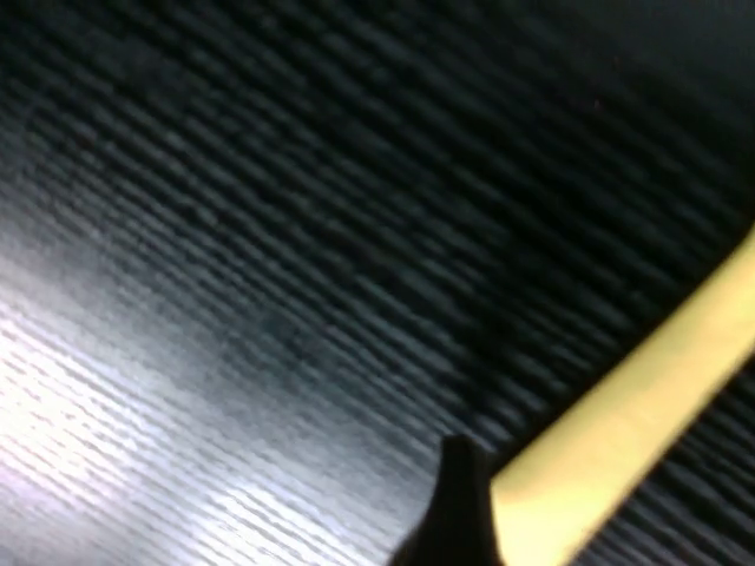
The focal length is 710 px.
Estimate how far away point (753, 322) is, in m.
0.128
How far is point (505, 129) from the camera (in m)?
0.129
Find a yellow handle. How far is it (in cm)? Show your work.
Position in the image: (562, 488)
Opposite edges: (608, 375), (674, 440)
Apparent size = sqrt((674 - 608)**2 + (440 - 375)**2) = 93 px
Real size ~ 1.8 cm
Distance = focal length * real size / apparent size = 710 * 1.8 / 93 = 13.7 cm
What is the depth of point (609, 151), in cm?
12.8
